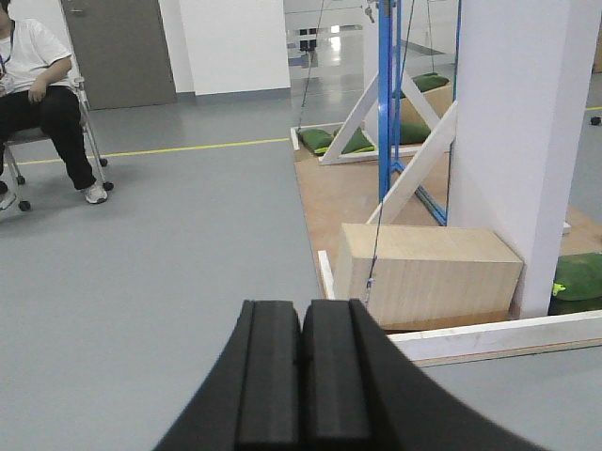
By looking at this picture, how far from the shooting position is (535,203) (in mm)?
1242

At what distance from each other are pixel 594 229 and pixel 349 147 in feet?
4.773

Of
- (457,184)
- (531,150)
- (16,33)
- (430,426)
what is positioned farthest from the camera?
(16,33)

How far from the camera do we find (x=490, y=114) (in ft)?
4.762

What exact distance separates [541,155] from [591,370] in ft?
2.026

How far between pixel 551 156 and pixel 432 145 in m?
0.608

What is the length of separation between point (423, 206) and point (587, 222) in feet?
2.345

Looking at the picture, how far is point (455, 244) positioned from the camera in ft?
4.541

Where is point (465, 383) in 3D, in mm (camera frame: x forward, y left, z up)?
(1278, -449, -474)

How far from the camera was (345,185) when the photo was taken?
102.11 inches

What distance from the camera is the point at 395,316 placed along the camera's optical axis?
4.478 feet

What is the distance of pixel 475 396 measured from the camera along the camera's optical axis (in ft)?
4.044

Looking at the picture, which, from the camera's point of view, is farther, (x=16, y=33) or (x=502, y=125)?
(x=16, y=33)

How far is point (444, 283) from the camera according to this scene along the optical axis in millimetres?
1331

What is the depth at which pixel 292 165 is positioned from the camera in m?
3.007

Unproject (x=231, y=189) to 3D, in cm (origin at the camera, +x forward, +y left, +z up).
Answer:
(270.5, 39.9, 12.4)

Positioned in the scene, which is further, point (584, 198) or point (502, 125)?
point (584, 198)

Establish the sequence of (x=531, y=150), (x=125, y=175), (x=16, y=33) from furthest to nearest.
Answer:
(x=125, y=175) → (x=16, y=33) → (x=531, y=150)

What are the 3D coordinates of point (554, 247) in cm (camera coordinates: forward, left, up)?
(128.1, -69.4, -10.2)

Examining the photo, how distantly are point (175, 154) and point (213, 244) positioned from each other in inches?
59.45

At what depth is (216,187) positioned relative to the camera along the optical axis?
9.034 feet

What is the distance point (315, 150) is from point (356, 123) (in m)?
0.366
